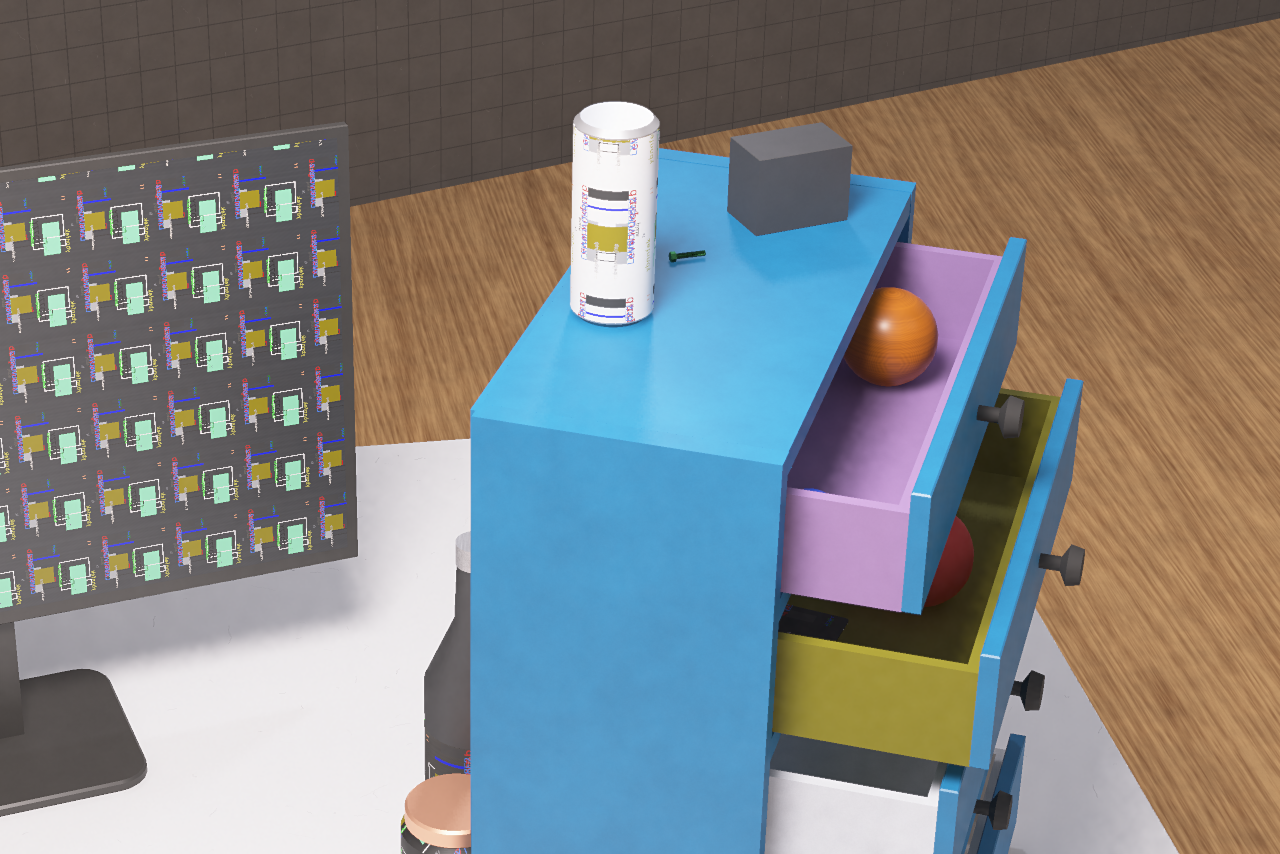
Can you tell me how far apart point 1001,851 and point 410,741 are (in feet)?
1.64

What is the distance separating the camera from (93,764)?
2.25 meters

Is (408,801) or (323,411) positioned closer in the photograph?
(408,801)

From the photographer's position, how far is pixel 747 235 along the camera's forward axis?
6.322ft

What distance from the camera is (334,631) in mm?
2451

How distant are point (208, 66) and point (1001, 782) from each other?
2.65 metres

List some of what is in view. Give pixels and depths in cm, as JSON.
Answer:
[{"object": "bolt", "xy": [676, 256], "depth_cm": 188.4}, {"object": "can", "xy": [614, 213], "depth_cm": 175.9}]

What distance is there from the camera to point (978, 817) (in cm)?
210.1

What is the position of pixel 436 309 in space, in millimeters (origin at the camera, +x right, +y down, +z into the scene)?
(-311, -180, 4376)

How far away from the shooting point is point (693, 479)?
1672 millimetres

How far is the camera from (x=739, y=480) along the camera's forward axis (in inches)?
65.52

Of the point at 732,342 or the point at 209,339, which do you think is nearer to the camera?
the point at 732,342

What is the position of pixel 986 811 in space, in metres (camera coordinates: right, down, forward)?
(0.240, 0.266, 1.978)

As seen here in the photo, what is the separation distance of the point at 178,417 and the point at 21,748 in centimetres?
30.4

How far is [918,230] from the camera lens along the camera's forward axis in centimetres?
467.7

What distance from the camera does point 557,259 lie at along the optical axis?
178.84 inches

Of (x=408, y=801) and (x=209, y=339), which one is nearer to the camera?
(x=408, y=801)

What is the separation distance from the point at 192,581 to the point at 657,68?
2.74m
